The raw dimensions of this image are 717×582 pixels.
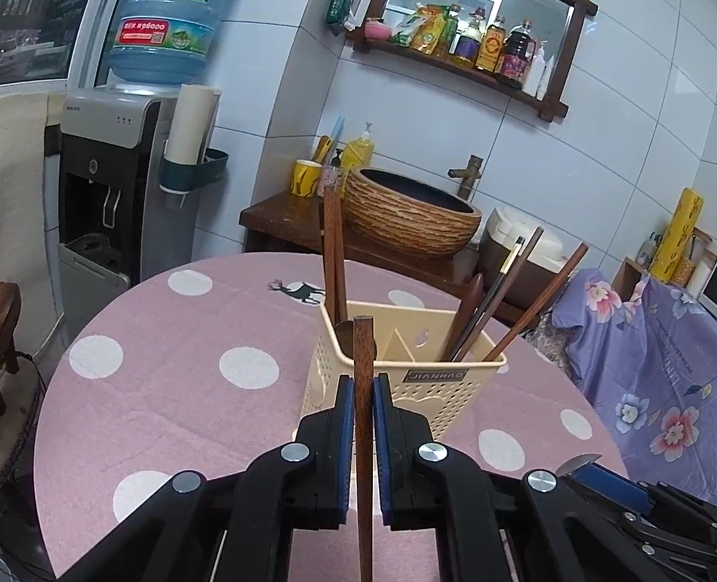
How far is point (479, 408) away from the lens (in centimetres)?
43.5

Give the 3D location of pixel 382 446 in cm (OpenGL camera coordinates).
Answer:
(0.6, -4.0, -8.3)

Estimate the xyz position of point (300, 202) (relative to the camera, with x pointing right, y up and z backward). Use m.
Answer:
(-0.170, 0.262, -1.007)

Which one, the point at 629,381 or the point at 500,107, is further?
the point at 500,107

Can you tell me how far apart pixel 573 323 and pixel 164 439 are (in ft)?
2.784

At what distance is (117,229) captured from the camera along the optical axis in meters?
0.660

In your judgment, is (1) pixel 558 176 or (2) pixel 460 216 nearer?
(2) pixel 460 216

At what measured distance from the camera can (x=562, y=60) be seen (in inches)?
33.17

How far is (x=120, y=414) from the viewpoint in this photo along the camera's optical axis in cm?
26.5

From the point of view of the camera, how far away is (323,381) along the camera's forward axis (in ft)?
0.796

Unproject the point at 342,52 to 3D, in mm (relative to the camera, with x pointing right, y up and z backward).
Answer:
(-59, 819, -1005)

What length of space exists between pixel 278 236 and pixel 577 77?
44.77 inches

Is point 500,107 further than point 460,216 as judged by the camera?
Yes

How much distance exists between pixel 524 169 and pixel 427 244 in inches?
22.38

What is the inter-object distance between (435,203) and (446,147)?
8.36 inches

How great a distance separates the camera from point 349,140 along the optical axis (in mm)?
1134

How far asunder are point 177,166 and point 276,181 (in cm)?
38.1

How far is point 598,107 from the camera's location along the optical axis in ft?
2.979

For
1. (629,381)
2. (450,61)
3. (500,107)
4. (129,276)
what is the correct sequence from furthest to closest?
(500,107) > (450,61) > (629,381) > (129,276)

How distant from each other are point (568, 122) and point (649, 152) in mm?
381

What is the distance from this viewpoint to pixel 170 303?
17.01 inches

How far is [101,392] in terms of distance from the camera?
27.3 cm

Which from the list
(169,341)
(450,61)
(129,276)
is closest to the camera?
(169,341)
